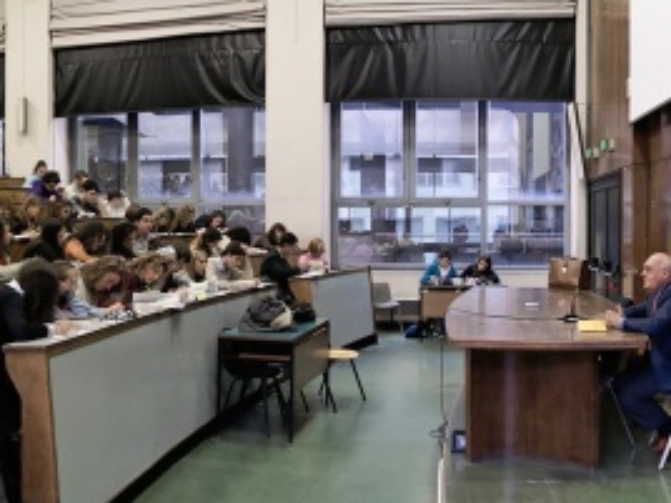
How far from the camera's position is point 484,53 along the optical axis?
9860 mm

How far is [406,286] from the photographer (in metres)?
10.2

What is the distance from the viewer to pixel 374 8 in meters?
9.75

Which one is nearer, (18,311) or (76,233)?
(18,311)

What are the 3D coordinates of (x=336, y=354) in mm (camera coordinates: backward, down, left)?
(-6305, 717, 22)

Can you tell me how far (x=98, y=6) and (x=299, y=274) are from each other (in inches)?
188

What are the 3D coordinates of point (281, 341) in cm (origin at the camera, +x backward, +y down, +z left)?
(-516, 52, 33)

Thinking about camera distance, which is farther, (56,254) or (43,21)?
(43,21)

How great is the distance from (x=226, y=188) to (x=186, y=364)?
238 inches

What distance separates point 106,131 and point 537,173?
5224mm

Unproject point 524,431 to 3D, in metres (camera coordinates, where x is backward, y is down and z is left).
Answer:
(-4.45, 0.85, -0.86)

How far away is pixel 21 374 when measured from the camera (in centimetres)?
317

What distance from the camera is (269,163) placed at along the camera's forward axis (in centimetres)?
993

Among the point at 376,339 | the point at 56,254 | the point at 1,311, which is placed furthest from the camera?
the point at 376,339

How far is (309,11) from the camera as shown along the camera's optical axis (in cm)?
976

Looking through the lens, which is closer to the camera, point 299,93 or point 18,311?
point 18,311

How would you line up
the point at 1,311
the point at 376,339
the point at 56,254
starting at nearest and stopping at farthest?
the point at 1,311
the point at 56,254
the point at 376,339

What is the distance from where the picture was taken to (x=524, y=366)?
14.5 feet

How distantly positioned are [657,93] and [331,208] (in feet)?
14.6

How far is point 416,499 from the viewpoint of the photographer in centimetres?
434

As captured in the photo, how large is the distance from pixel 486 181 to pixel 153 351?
6772 mm

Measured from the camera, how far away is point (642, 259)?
25.1 ft

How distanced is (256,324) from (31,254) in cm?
155
